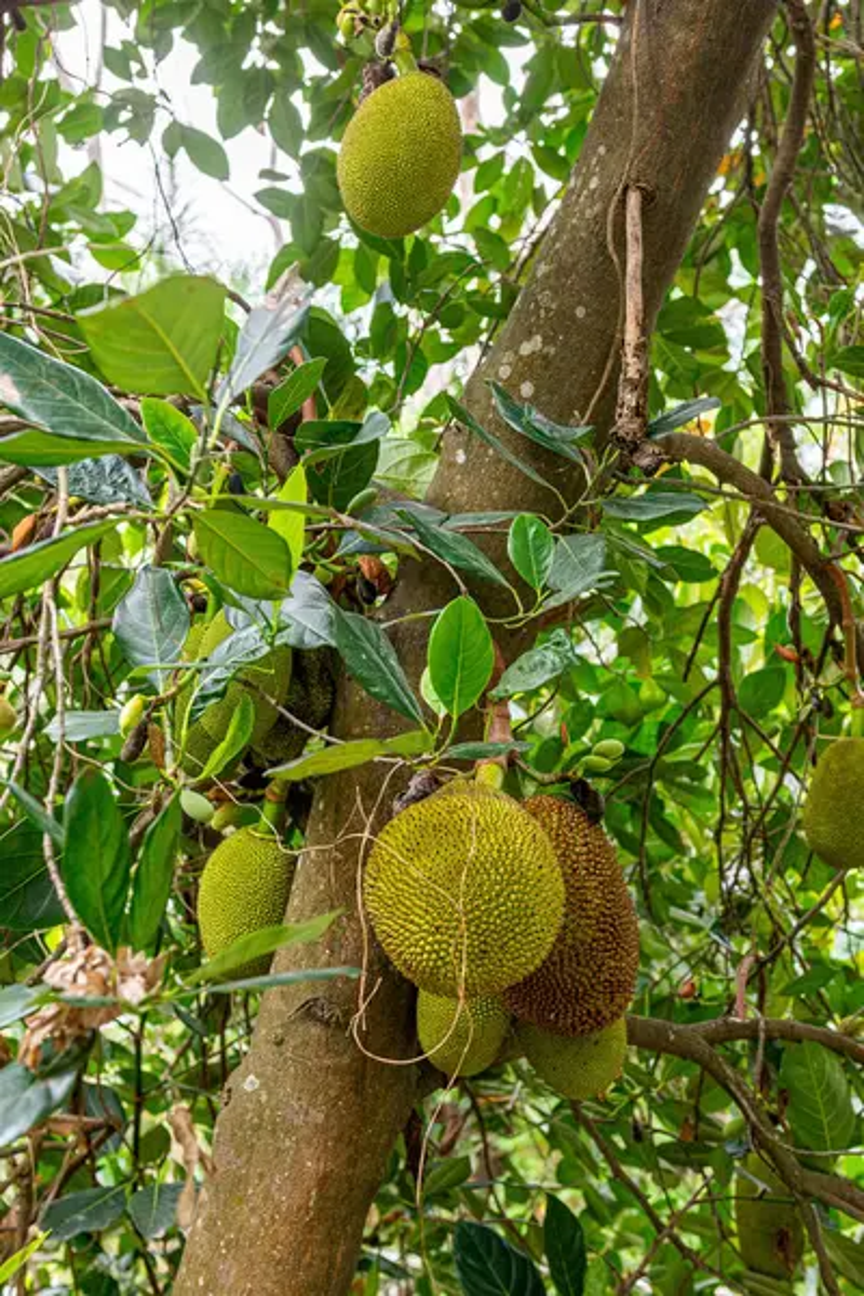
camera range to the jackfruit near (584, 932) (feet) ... 8.5
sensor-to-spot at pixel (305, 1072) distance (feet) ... 8.2
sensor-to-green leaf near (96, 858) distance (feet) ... 6.0
